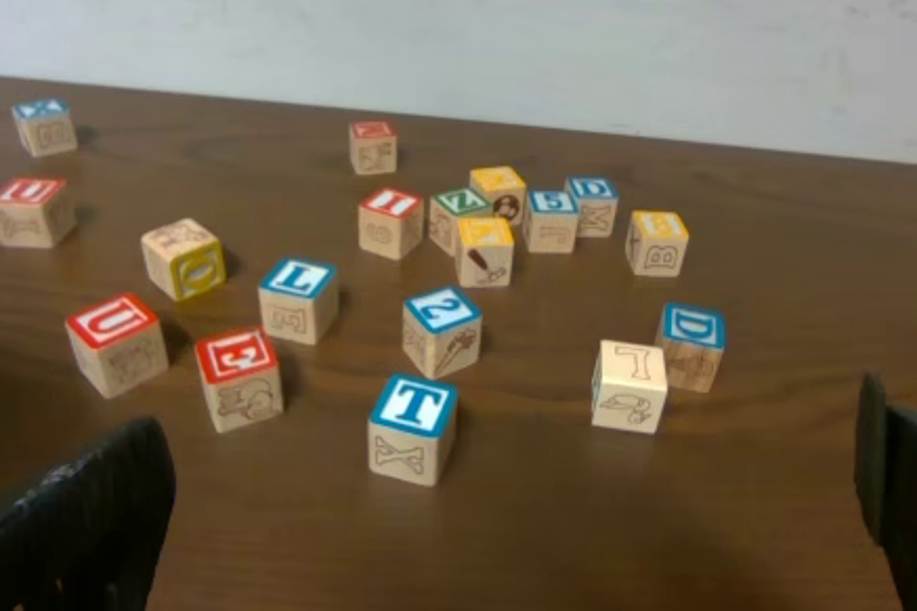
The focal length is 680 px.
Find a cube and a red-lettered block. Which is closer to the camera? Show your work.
Cube: at (412, 425), depth ≈ 27.3 cm
Red-lettered block: at (112, 328), depth ≈ 30.4 cm
Compare the depths: 27.3 < 30.4
Closer: cube
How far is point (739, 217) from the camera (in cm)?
52.0
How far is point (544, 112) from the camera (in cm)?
62.1
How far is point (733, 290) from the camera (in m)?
0.43
